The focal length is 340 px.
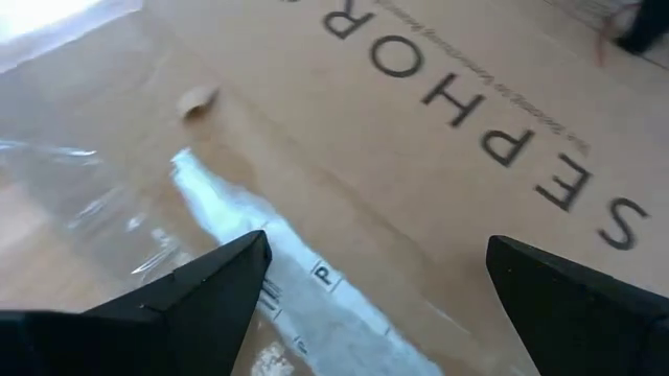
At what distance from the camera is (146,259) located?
110mm

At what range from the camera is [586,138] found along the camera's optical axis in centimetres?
14.6

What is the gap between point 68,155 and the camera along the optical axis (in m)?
0.121

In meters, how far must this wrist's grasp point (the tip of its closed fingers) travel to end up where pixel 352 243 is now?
0.010

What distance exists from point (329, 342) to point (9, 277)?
102 mm

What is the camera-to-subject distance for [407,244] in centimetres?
12.0

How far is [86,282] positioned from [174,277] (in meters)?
0.057

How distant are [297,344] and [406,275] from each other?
0.042m

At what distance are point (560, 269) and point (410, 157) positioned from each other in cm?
6.9

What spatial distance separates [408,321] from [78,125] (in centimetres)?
13.8

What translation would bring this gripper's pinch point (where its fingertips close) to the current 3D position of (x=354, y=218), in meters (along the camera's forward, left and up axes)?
(0.012, 0.004, 0.009)

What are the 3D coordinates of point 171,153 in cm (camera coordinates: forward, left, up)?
(12.5, 6.1, 1.4)

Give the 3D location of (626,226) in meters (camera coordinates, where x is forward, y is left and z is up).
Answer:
(0.131, -0.113, -0.014)

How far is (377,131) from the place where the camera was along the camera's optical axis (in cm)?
13.7

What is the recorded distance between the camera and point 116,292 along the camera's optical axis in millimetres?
106

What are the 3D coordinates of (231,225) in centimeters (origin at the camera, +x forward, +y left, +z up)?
(11.7, 3.7, -1.2)

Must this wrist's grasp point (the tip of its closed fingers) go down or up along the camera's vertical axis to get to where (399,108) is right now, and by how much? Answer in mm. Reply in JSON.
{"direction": "up", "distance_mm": 54}

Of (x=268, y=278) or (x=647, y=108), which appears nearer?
(x=268, y=278)

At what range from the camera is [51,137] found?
0.404ft

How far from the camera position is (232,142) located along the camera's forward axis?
12.9 cm

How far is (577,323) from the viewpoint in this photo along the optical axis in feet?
0.212

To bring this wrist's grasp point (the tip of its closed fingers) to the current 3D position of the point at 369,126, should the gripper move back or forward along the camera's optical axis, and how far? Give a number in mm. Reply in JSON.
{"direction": "forward", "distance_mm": 28}

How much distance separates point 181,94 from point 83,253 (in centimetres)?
6.7
